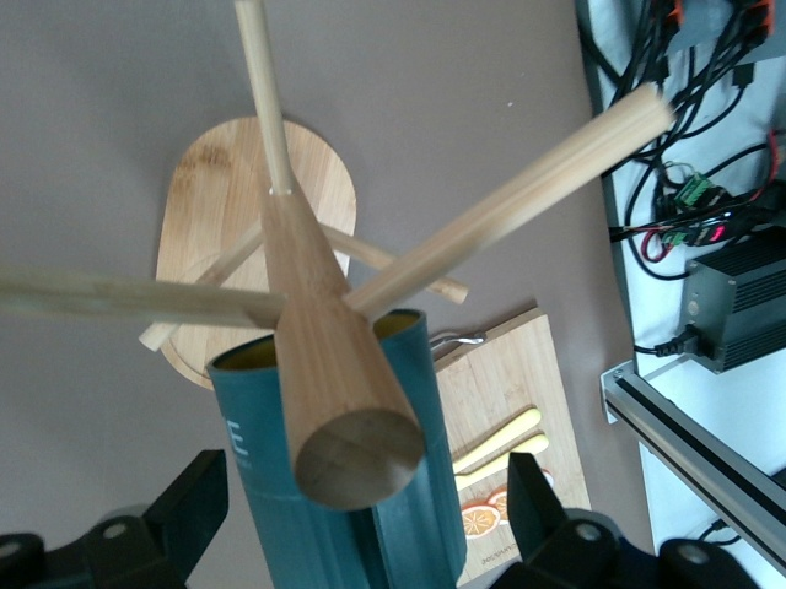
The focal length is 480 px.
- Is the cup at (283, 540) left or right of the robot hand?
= left
